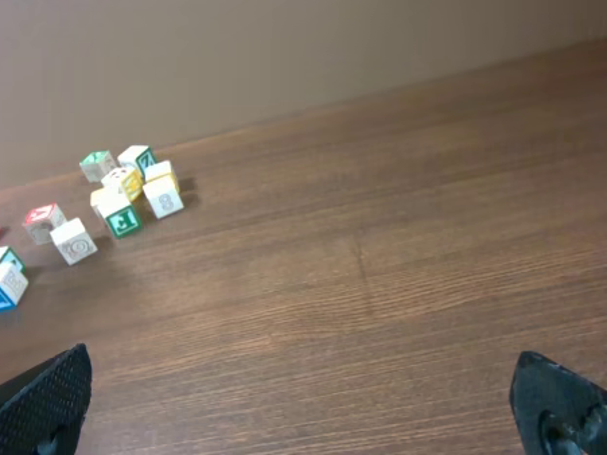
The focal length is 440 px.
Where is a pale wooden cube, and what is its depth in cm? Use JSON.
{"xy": [73, 241], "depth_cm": 42.4}
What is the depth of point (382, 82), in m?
0.611
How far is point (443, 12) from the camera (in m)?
0.566
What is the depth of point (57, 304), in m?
0.388
